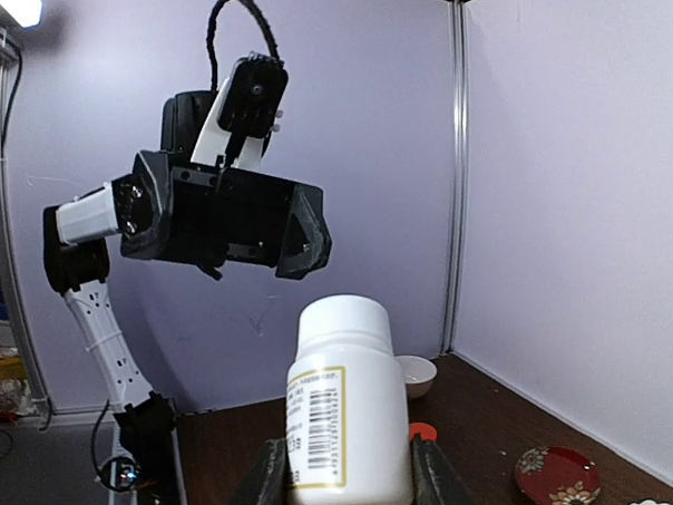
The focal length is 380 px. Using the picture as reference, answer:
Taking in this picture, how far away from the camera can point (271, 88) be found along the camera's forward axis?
0.222m

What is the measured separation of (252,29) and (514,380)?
0.949 m

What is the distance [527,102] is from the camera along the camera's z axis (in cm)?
70.5

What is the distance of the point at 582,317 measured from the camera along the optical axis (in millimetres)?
630

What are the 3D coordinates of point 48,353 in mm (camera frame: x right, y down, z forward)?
(-578, 201, 588)

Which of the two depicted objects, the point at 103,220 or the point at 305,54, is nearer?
the point at 103,220

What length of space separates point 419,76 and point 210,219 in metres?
0.756

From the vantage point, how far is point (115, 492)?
448 millimetres

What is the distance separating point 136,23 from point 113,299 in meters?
0.520

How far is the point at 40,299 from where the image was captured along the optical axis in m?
0.568

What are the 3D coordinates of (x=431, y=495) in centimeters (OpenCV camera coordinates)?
(2.0, 5.1, 6.6)

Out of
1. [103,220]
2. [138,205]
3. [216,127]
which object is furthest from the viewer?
[103,220]

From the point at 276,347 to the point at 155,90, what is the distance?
1.897ft

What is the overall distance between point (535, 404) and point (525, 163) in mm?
532

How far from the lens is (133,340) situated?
26.36 inches

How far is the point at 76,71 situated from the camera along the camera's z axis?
20.25 inches

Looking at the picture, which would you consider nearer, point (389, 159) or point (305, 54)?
point (305, 54)

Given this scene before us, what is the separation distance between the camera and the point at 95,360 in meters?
0.643

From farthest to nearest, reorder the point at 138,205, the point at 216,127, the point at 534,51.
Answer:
the point at 534,51
the point at 216,127
the point at 138,205

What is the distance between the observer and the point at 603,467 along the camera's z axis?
1.565ft

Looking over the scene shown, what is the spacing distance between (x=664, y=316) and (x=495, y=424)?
0.385 meters

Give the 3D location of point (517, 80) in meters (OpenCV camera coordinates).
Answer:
(0.402, -0.384, 0.718)

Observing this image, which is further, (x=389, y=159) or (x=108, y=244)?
(x=389, y=159)
